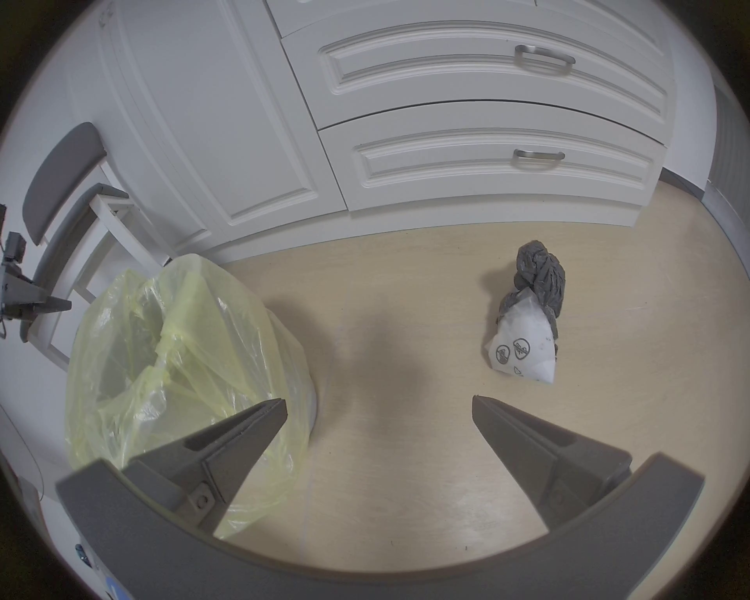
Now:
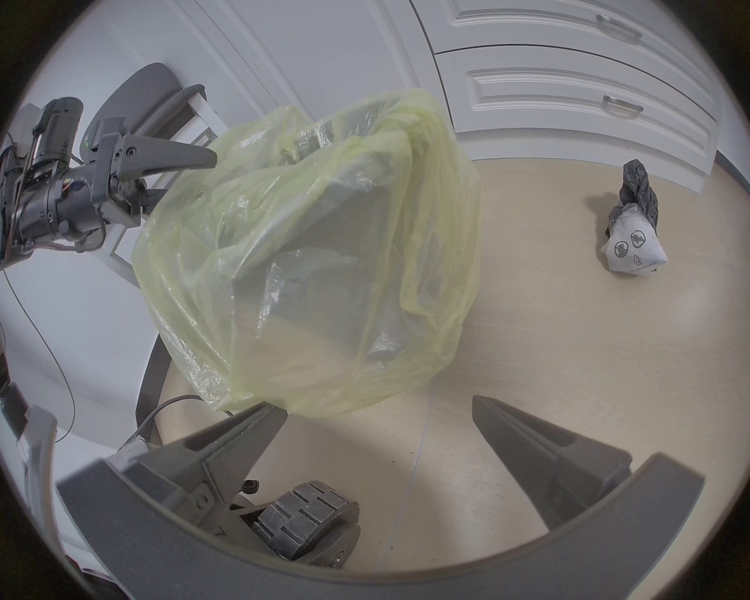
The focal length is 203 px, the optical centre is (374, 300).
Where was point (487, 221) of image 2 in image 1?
[368, 316]
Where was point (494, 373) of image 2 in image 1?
[356, 482]
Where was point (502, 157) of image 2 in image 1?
[401, 230]
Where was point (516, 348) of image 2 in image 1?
[377, 461]
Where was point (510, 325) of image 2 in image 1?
[373, 439]
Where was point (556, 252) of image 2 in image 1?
[431, 353]
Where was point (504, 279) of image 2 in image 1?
[373, 389]
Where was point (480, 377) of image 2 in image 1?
[345, 485]
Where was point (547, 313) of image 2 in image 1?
[410, 425]
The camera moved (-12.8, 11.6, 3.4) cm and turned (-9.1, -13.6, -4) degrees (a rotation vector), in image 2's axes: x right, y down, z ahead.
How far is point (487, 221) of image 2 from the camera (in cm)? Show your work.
In image 1: (368, 316)
Lens distortion: too large to triangulate
Depth ≈ 32.3 cm
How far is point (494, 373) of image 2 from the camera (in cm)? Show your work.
In image 1: (356, 482)
Lens distortion: too large to triangulate
Depth ≈ 21.3 cm
